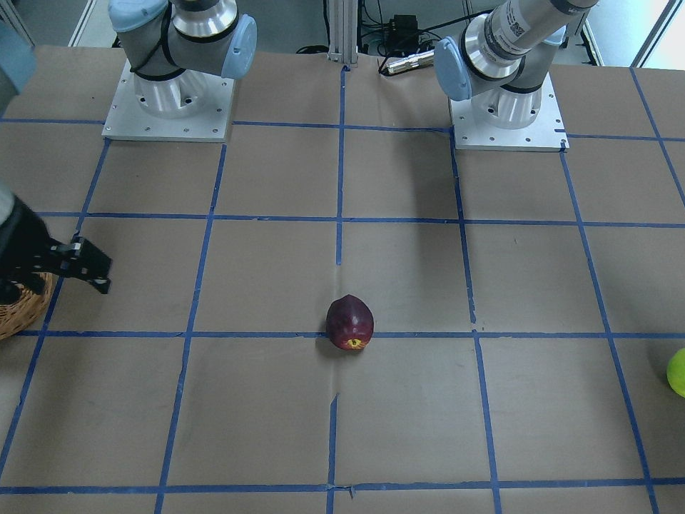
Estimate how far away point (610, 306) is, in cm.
90.4
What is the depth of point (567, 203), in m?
1.02
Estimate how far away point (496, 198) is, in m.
1.01
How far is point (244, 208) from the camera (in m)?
0.98
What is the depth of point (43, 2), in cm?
258.6
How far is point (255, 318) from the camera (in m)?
0.86
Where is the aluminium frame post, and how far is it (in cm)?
(343, 14), 109.0 cm
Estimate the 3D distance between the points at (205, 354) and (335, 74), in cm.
70.5
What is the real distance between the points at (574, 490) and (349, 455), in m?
0.34
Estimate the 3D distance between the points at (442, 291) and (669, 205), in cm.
53.3
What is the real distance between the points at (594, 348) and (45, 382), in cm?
90.8
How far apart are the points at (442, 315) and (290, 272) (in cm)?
28.6
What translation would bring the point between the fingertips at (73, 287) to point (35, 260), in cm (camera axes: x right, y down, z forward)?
0.8, -3.7, -8.7
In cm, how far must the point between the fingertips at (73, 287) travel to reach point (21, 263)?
12.4
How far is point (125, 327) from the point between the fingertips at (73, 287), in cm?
18.1
